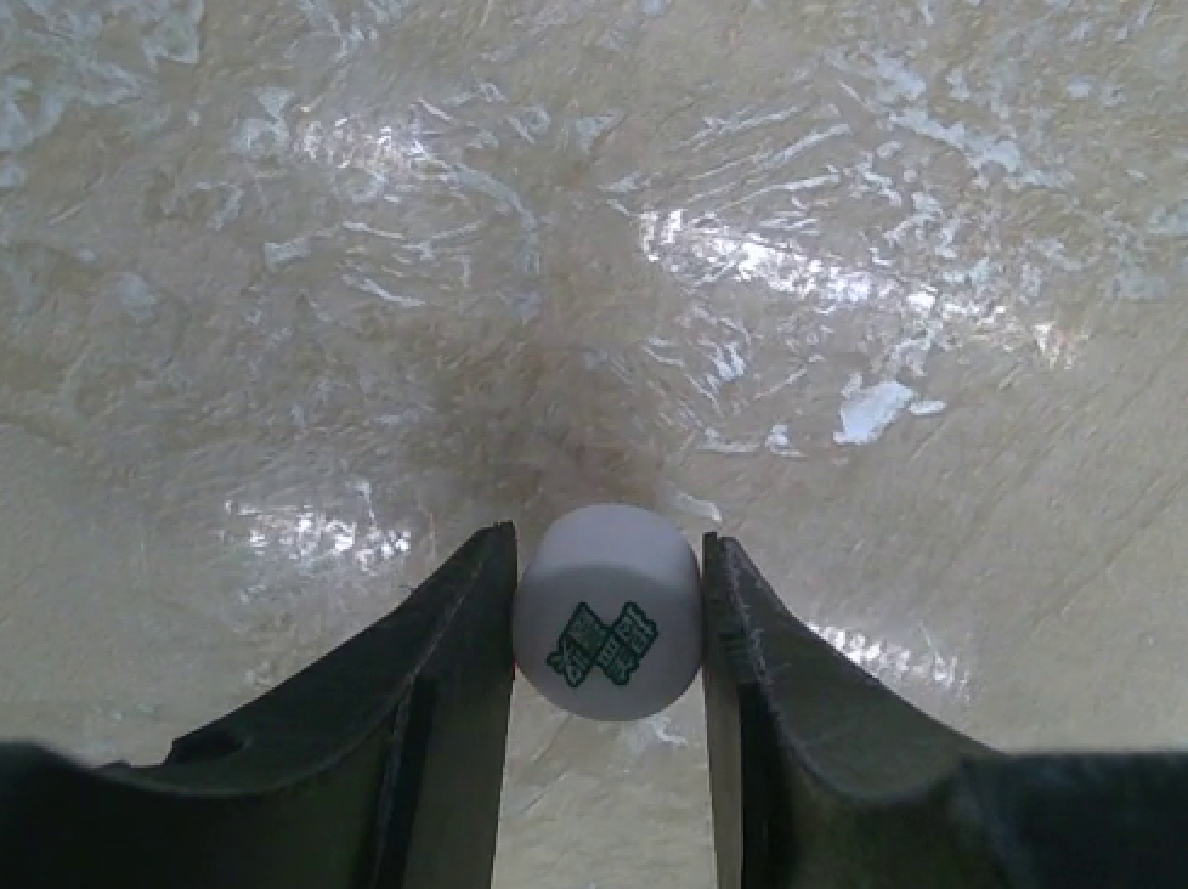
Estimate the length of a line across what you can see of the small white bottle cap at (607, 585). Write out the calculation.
Real span ≈ 3.1 cm
Edge pixels: (607, 504), (607, 720)
Span in the image = 720 - 504 = 216 px
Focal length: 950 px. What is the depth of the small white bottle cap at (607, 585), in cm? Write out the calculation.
Distance from the camera = focal length · real span / span in the image = 950 · 3.1 / 216 = 13.6 cm
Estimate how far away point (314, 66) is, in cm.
15.5
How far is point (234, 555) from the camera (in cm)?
17.0
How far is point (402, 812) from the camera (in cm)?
7.4
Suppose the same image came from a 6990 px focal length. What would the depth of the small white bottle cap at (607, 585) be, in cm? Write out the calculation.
Distance from the camera = focal length · real span / span in the image = 6990 · 3.1 / 216 = 100.3 cm
